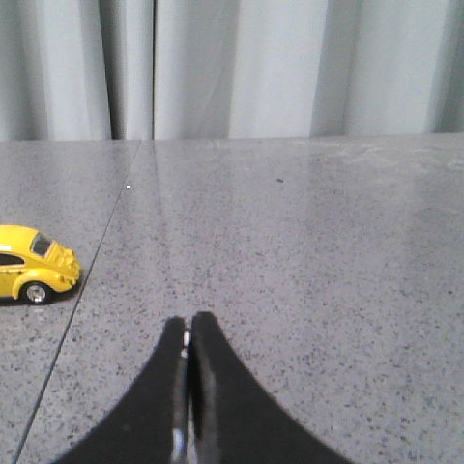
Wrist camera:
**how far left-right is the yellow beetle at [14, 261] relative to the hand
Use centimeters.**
Probably 11.0 cm to the left.

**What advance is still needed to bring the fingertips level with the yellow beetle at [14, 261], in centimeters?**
Roughly 16.7 cm ahead of the tips.

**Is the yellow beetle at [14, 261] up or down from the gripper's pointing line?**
Move down.

